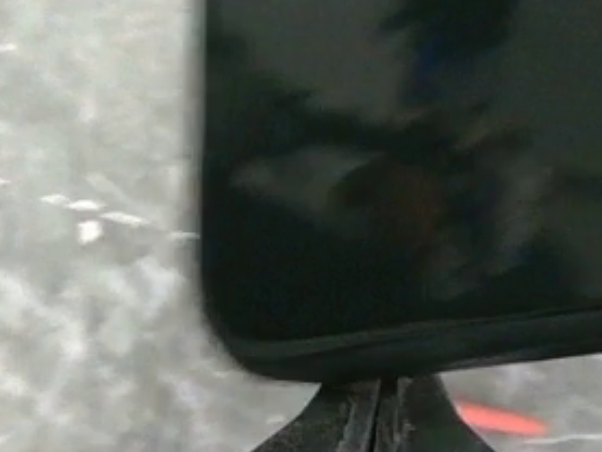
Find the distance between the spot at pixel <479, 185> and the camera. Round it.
approx. 0.10 meters

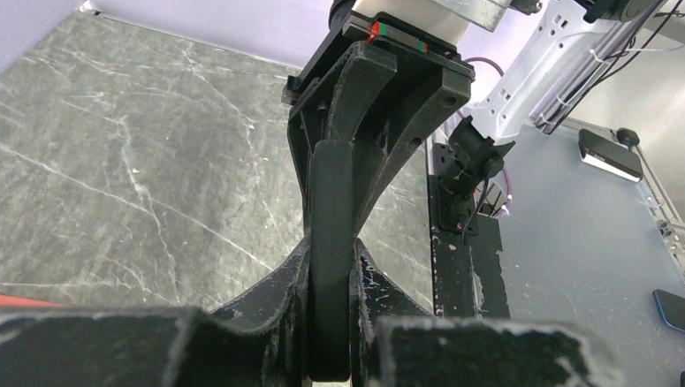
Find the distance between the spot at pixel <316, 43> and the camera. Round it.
approx. 0.81 meters

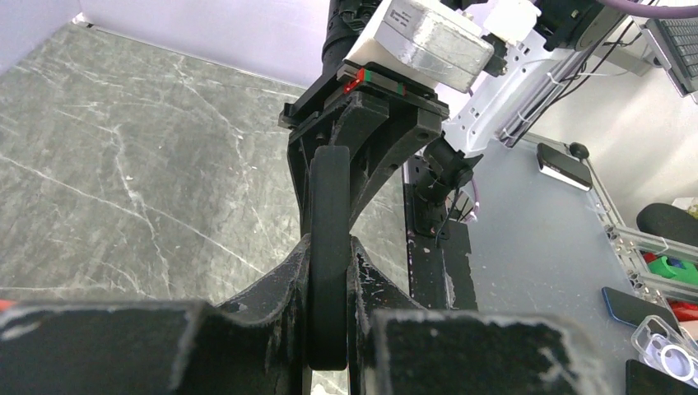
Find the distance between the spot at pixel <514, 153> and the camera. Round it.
approx. 0.89 meters

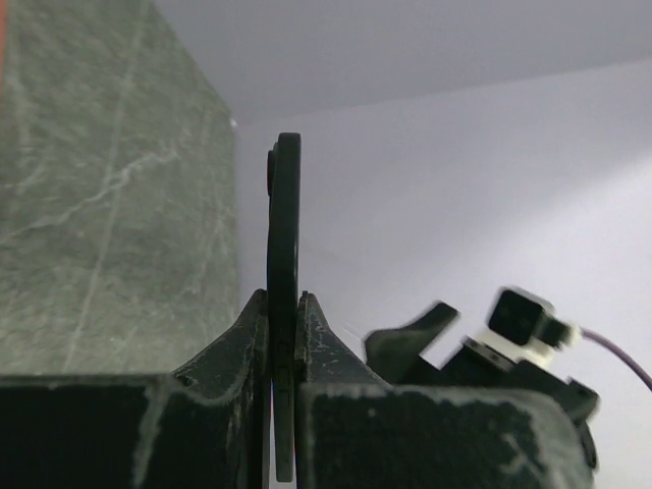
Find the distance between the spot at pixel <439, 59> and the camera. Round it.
approx. 0.81 meters

